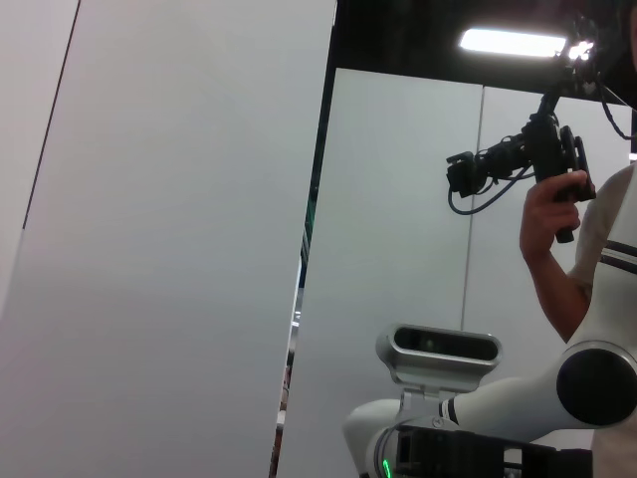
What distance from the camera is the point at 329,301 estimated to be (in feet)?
3.969

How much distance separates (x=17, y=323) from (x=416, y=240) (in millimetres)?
775

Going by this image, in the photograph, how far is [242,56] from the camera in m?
0.936

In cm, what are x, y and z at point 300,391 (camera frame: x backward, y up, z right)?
(-115.4, -28.5, -2.3)

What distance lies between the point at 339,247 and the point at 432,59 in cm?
306.2

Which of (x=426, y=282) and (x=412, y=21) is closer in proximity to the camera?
(x=426, y=282)

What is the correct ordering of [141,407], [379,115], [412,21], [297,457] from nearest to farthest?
[141,407] < [297,457] < [379,115] < [412,21]

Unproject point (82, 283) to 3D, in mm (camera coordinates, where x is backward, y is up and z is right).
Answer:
(-821, -55, -309)

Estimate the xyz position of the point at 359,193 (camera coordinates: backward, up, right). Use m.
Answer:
(-1.290, 0.104, 0.102)

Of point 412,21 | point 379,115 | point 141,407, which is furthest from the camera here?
point 412,21

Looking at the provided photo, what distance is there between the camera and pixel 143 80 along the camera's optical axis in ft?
2.981

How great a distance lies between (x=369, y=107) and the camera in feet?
4.508

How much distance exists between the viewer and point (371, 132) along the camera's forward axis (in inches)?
53.21

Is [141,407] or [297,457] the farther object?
[297,457]

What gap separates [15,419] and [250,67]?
0.589 metres

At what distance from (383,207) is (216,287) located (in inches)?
21.39

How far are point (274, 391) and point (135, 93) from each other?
479 mm

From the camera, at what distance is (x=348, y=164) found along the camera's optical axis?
131.2cm

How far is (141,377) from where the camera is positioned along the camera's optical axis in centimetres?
80.4

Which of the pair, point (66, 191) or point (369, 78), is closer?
point (66, 191)

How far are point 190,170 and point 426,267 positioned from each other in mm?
580

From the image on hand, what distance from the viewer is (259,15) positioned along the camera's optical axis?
0.958m

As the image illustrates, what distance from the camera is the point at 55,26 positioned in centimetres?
88.1
